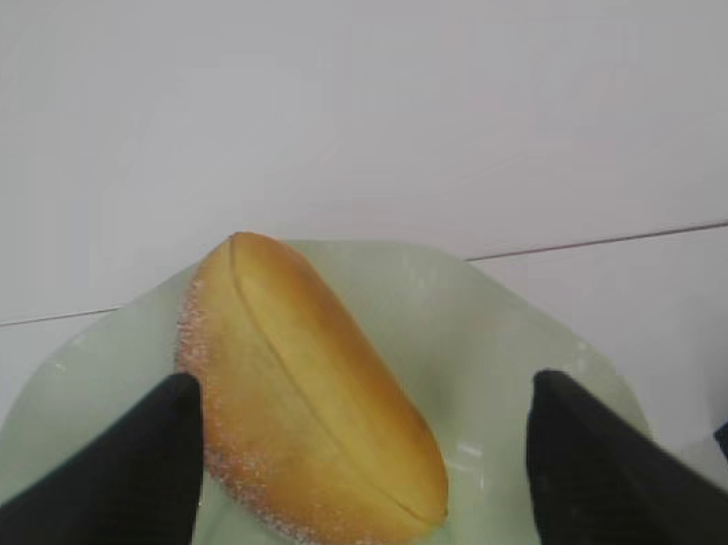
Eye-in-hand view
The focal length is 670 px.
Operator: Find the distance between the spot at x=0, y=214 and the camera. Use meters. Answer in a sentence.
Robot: The camera is 0.326 m from the spot at x=0, y=214.
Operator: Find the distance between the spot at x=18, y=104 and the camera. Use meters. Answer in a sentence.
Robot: The camera is 0.366 m from the spot at x=18, y=104.
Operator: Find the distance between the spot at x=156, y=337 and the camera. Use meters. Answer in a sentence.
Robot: The camera is 0.235 m from the spot at x=156, y=337.
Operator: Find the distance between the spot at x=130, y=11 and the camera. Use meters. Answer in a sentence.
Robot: The camera is 0.411 m from the spot at x=130, y=11.
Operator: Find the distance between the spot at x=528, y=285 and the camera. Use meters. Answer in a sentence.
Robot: The camera is 0.312 m from the spot at x=528, y=285.
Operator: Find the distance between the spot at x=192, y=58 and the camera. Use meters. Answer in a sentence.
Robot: The camera is 0.390 m from the spot at x=192, y=58.
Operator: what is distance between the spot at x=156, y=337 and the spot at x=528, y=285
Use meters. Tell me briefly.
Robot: Best guess: 0.167 m.
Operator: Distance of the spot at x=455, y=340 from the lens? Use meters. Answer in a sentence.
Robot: Its depth is about 0.253 m.
